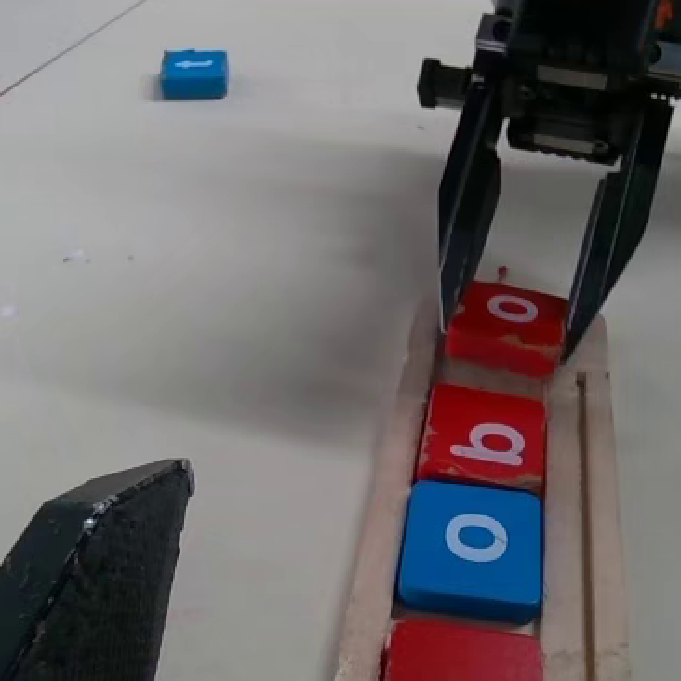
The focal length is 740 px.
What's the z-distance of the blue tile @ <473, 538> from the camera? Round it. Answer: 17 centimetres
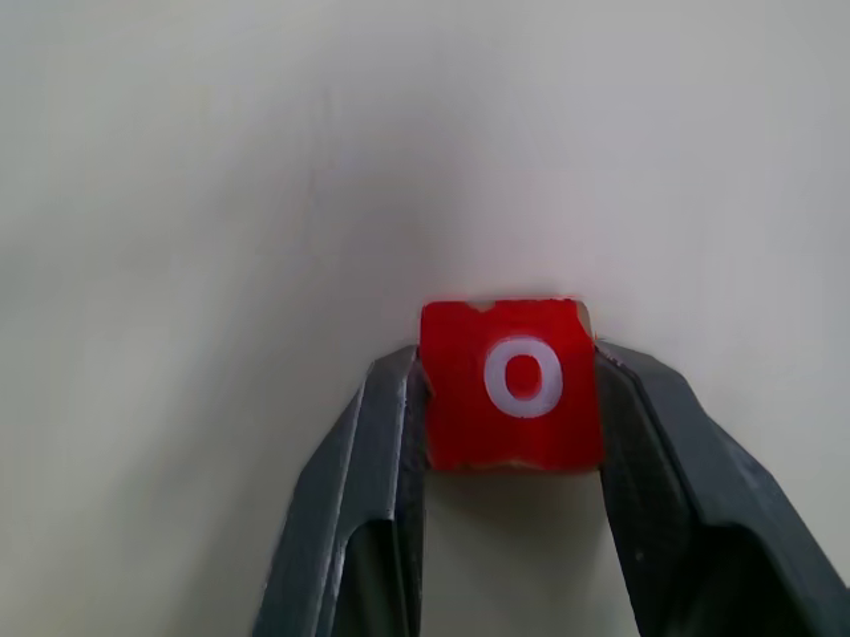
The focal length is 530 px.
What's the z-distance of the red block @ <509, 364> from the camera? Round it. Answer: 9 centimetres
